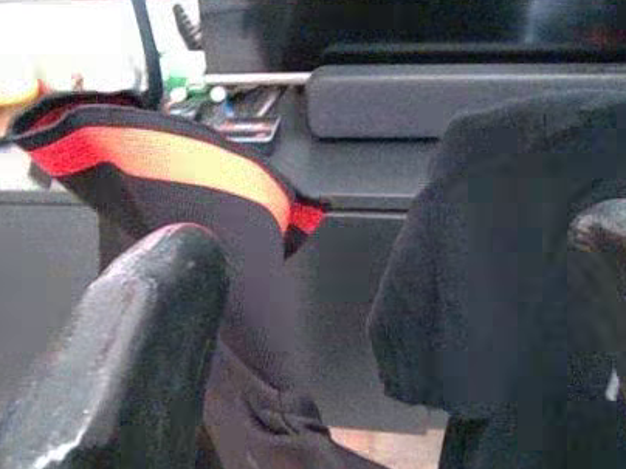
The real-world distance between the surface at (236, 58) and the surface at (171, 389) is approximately 82.9 cm.
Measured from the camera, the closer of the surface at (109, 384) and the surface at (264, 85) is the surface at (109, 384).
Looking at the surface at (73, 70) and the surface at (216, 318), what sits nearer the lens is the surface at (216, 318).
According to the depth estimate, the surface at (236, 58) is 85.4 cm from the camera.
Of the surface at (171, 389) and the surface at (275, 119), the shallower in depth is the surface at (171, 389).
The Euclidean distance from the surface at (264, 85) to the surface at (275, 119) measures 11.4 cm.
